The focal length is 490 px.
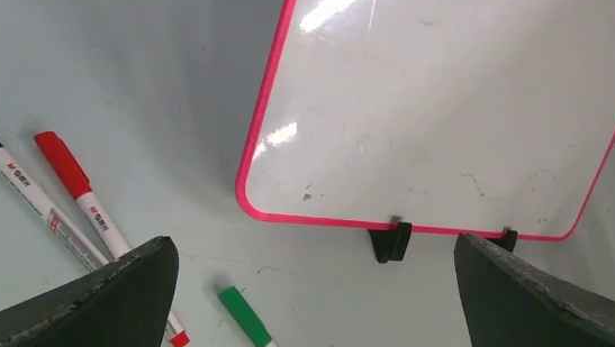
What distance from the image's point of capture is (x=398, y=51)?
0.320 m

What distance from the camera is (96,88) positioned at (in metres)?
0.313

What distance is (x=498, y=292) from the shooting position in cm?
11.2

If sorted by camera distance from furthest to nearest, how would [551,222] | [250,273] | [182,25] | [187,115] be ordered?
[551,222], [182,25], [187,115], [250,273]

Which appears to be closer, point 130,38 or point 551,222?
point 130,38

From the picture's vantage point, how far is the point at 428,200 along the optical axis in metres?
0.387

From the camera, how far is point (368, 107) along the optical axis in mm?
324

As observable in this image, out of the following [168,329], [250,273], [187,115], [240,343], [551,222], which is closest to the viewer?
[168,329]

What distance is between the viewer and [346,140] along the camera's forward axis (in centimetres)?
32.5

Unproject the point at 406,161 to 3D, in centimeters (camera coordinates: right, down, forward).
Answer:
(7.4, -0.9, 35.9)

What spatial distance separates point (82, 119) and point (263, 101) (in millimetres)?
112

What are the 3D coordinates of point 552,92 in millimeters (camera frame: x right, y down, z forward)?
(215, -71, 418)

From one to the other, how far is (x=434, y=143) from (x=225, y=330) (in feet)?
0.668

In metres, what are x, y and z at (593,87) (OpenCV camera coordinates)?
(0.268, -0.081, 0.447)

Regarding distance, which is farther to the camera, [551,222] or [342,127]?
[551,222]

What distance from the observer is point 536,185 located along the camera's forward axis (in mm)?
459

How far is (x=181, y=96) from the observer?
0.350 m

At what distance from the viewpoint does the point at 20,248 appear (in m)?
0.245

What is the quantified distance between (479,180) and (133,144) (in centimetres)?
27.8

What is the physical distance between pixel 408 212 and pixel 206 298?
0.567 ft

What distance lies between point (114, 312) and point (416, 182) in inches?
11.73

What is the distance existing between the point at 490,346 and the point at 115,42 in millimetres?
314

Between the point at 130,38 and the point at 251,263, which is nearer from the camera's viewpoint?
the point at 251,263
